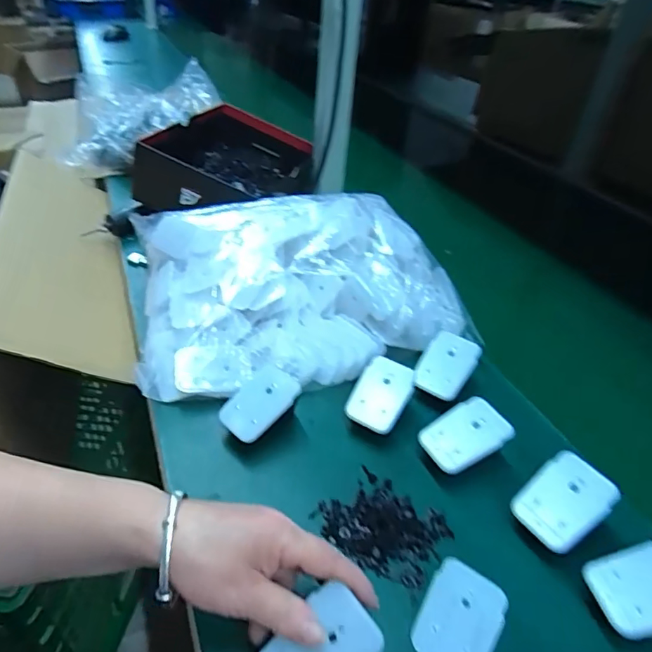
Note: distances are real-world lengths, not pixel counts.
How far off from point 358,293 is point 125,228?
1.189 feet

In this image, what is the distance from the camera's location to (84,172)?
83.3cm

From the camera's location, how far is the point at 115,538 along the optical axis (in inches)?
11.02

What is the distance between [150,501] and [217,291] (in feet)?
0.785

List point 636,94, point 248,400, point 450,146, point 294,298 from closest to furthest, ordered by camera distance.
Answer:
point 248,400 → point 294,298 → point 636,94 → point 450,146

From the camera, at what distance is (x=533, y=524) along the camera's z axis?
38.0cm

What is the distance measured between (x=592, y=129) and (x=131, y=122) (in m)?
0.860

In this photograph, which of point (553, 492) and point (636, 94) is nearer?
point (553, 492)

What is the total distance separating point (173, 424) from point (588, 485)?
1.129 feet

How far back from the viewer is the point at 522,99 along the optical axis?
3.375 feet

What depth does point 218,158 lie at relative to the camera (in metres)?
0.777

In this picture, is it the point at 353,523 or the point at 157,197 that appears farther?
the point at 157,197

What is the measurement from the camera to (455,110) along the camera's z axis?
50.47 inches

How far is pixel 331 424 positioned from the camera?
1.528 feet

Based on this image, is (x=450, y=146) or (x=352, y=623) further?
(x=450, y=146)

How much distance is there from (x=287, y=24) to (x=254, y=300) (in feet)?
6.872

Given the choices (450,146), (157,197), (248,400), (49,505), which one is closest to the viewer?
(49,505)

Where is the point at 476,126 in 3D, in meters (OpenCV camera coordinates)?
(0.351, -0.472, 1.149)

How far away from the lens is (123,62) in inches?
62.99

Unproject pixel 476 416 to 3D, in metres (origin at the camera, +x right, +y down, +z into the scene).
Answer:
(0.127, 0.077, 0.433)

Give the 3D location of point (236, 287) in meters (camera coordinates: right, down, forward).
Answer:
(-0.092, -0.041, 0.494)

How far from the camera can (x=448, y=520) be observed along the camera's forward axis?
1.308 feet

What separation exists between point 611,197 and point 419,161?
484mm
